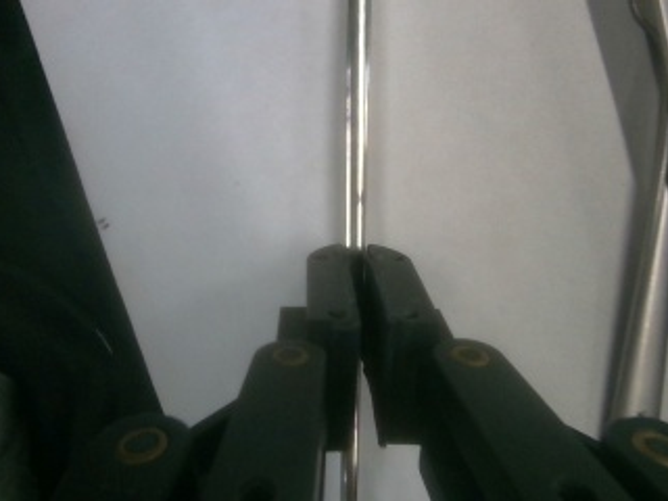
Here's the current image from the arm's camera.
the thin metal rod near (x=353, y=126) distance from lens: 4.6 inches
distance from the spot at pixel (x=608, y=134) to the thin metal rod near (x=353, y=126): 2.6 inches
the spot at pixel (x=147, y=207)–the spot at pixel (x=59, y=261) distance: 3.2 inches
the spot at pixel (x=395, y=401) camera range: 3.1 inches
